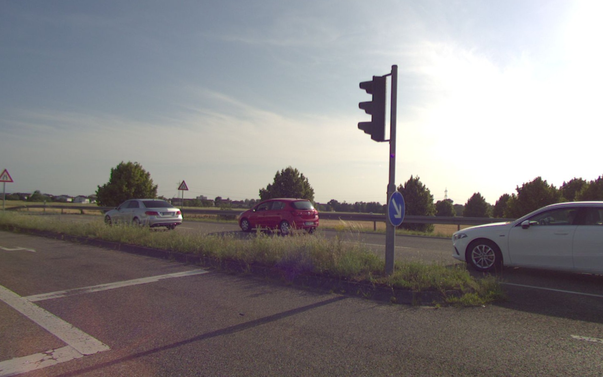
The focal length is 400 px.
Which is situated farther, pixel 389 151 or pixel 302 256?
pixel 302 256

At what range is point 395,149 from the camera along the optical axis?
698 cm

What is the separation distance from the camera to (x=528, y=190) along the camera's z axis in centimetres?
4052

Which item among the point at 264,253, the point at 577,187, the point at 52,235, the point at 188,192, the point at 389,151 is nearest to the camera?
the point at 389,151

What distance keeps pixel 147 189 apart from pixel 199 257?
35.7 meters

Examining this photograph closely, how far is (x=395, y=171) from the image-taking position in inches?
274

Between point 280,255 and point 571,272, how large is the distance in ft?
18.2

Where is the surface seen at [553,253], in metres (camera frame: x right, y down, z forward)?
(4.70, 1.17, 7.28)

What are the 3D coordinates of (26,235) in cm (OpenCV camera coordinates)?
(-1140, 189, 1745)

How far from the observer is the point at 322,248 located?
26.4 feet

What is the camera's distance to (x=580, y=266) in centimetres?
686

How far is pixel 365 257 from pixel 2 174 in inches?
938

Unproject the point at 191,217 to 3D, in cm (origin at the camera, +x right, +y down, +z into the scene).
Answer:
(-479, 123, 1800)

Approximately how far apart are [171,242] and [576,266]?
956 cm

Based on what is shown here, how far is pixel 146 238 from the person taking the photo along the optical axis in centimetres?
1253

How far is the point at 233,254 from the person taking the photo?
29.6 feet

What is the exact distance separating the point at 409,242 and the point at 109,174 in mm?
37572

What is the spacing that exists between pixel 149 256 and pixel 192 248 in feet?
4.54

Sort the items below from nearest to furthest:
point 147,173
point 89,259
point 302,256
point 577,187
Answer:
point 302,256, point 89,259, point 147,173, point 577,187

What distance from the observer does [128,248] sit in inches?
465

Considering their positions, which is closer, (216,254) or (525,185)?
(216,254)

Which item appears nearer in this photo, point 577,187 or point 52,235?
point 52,235

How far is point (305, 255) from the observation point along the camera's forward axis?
772cm
